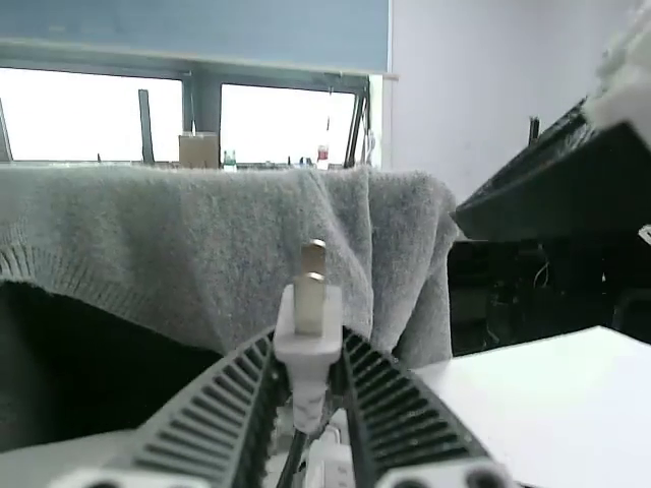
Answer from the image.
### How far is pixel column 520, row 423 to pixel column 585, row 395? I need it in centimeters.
Approximately 10.2 cm

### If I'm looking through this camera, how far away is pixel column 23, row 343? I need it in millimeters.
Approximately 459 mm

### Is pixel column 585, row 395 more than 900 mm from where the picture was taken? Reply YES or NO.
NO

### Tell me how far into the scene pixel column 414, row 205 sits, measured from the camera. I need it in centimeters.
Approximately 45.7 cm

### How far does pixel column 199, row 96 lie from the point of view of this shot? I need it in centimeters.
Approximately 219.5 cm

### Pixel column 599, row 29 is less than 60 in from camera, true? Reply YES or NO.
NO

